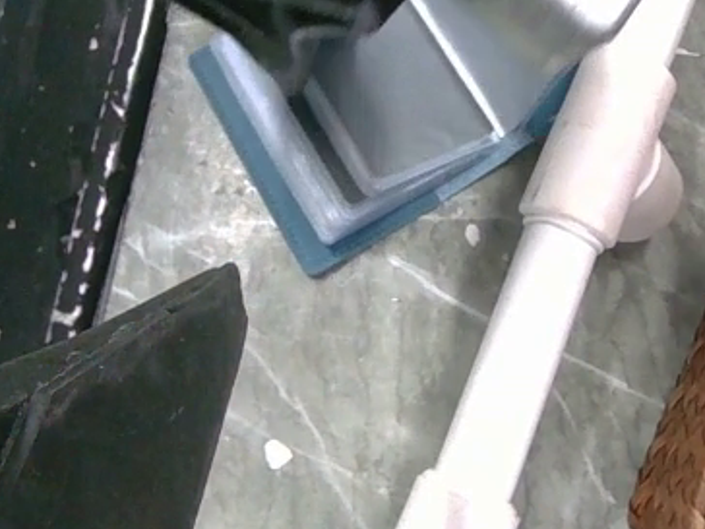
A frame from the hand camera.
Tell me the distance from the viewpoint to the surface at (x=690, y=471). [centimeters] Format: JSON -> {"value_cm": 23.4}
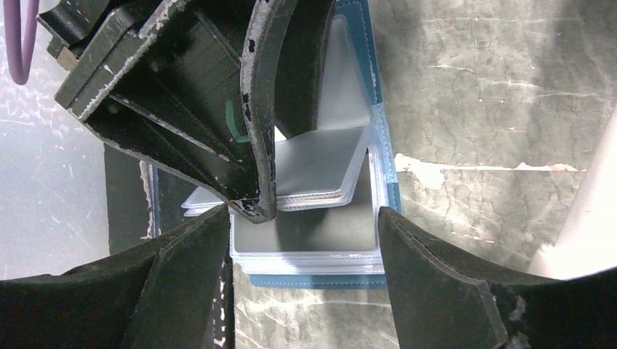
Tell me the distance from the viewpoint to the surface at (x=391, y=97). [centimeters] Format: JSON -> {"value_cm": 17.1}
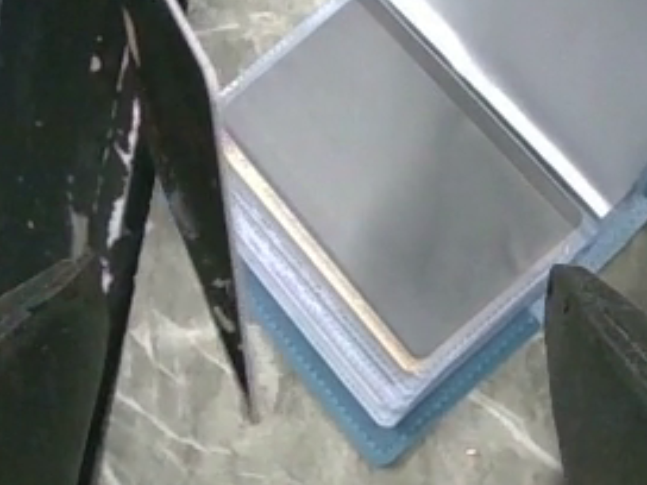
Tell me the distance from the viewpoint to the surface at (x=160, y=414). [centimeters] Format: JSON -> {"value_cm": 30.5}
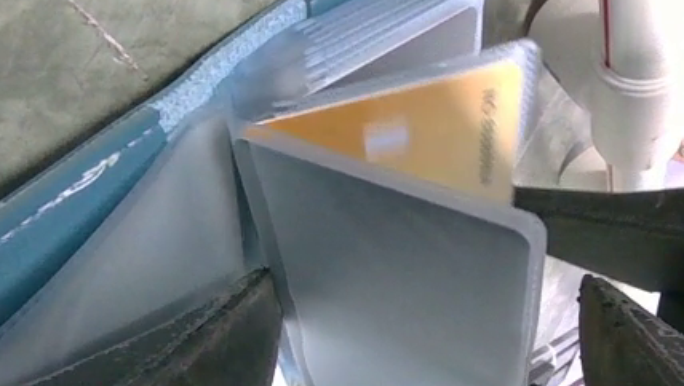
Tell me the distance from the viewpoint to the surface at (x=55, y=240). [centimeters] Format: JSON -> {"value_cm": 10.6}
